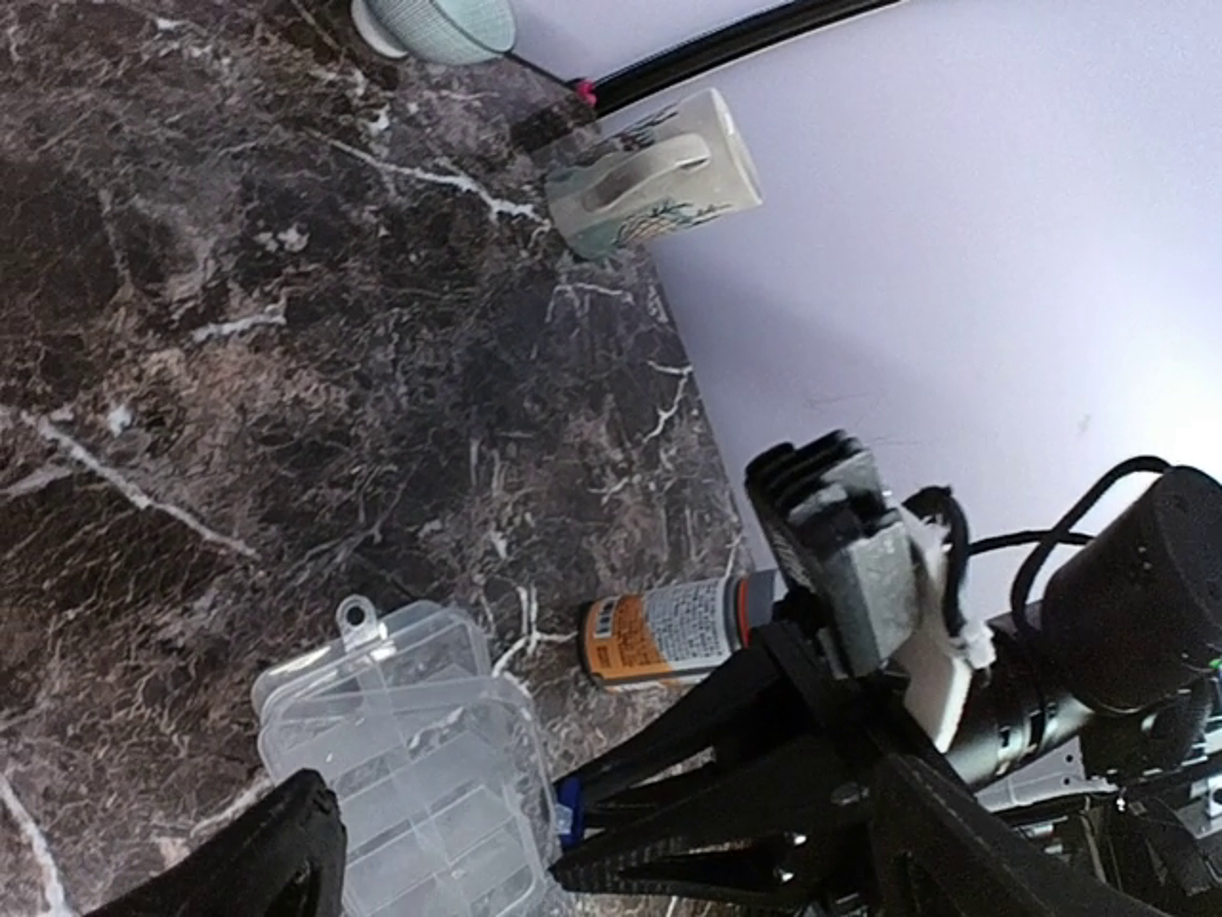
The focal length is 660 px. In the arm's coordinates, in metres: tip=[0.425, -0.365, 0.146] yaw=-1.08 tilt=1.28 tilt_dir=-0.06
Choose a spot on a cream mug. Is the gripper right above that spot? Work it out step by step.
Cream mug: pixel (673, 172)
Where the gripper would land: (209, 775)
Error right in the picture ~ 0.141 m
Error up in the picture ~ 0.357 m
Picture right, in the arm's axes = (cos(yaw), sin(yaw)) = (cos(-1.08), sin(-1.08)) = (0.471, -0.882)
Picture up, in the arm's axes = (-sin(yaw), cos(yaw)) = (0.882, 0.471)
Move = error right * picture right + error up * picture up = 0.141 * (0.471, -0.882) + 0.357 * (0.882, 0.471) = (0.381, 0.044) m
Target = tip + move = (0.425, -0.365) + (0.381, 0.044) = (0.806, -0.321) m
Length of the move = sqrt(0.381**2 + 0.044**2) = 0.384 m
Lined up (within 0.02 m)? 0.384 >= 0.02, so no
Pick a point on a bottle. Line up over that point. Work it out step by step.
Bottle: pixel (669, 635)
Where the gripper would land: (209, 775)
Error right in the picture ~ 0.196 m
Error up in the picture ~ 0.087 m
Picture right, in the arm's axes = (cos(yaw), sin(yaw)) = (cos(-1.08), sin(-1.08)) = (0.471, -0.882)
Picture up, in the arm's axes = (-sin(yaw), cos(yaw)) = (0.882, 0.471)
Move = error right * picture right + error up * picture up = 0.196 * (0.471, -0.882) + 0.087 * (0.882, 0.471) = (0.169, -0.132) m
Target = tip + move = (0.425, -0.365) + (0.169, -0.132) = (0.594, -0.497) m
Length of the move = sqrt(0.169**2 + (-0.132)**2) = 0.214 m
Already lined up (within 0.02 m)? 0.214 >= 0.02, so no
